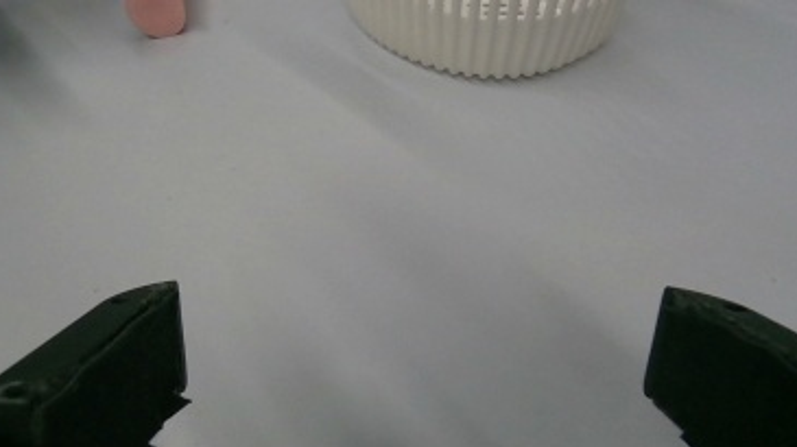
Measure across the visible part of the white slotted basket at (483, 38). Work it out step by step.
Actual size ≈ 10.8 cm
Opposite edges: (376, 39), (603, 39)
Apparent size = 603 − 376 = 227 px
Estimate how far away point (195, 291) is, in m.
0.172
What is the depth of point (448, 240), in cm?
17.6
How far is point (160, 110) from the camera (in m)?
0.232
